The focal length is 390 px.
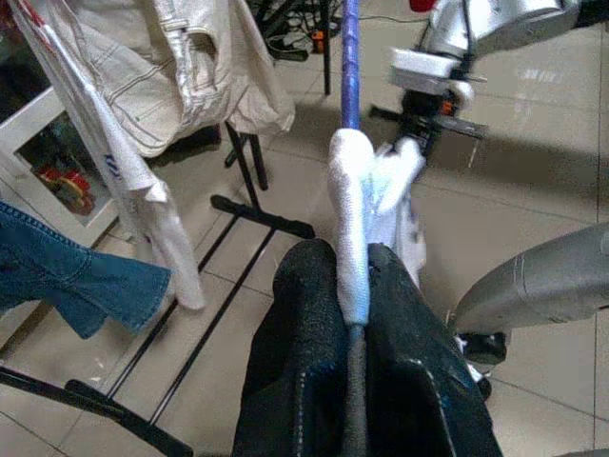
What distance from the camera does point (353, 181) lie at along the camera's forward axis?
7.5cm

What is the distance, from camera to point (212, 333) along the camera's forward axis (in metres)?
1.03

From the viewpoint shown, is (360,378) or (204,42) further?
(204,42)

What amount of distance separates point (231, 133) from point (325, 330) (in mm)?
958

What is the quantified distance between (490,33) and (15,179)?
1.02 metres

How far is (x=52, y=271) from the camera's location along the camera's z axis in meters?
0.49

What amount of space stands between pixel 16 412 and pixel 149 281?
0.73m

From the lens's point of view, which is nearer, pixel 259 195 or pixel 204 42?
pixel 204 42

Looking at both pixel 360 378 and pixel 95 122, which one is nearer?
pixel 360 378

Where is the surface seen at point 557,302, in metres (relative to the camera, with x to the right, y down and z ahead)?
(0.306, 0.084, 0.470)

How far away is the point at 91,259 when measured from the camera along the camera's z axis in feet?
1.64

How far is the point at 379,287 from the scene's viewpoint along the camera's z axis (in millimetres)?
72

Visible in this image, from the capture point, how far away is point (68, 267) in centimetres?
49.0

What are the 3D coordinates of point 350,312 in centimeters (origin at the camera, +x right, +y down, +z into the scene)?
(0.7, 1.4, 6.7)

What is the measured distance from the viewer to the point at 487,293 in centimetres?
55.8

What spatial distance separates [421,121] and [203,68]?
0.51 meters

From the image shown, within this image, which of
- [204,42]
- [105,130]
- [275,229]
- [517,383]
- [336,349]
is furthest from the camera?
[275,229]

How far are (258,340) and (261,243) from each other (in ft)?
3.68

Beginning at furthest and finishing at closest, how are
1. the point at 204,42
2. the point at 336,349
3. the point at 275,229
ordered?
the point at 275,229, the point at 204,42, the point at 336,349

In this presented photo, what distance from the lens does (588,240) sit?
1.431ft

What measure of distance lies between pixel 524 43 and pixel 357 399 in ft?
1.38

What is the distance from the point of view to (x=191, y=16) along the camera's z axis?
0.66 m

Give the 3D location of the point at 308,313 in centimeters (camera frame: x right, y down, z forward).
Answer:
(0.0, 1.4, 6.5)
